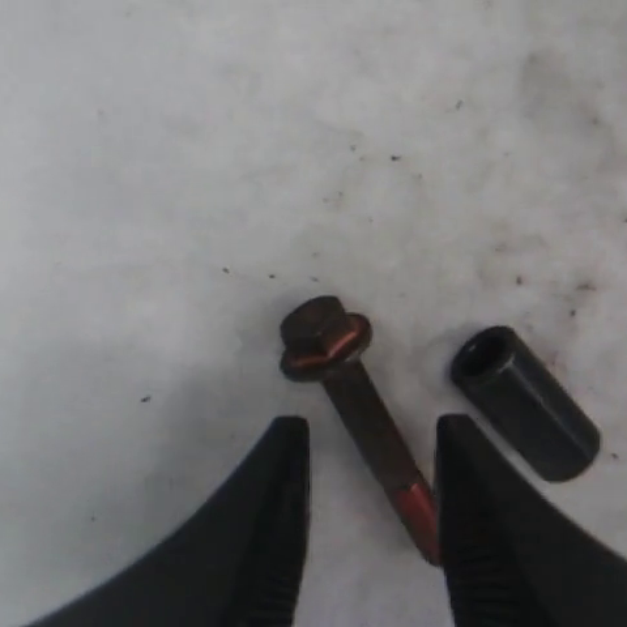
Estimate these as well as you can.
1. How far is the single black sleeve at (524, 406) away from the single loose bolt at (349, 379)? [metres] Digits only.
0.038
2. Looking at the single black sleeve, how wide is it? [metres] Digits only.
0.017
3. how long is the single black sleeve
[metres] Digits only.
0.038
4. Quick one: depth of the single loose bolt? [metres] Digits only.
0.130
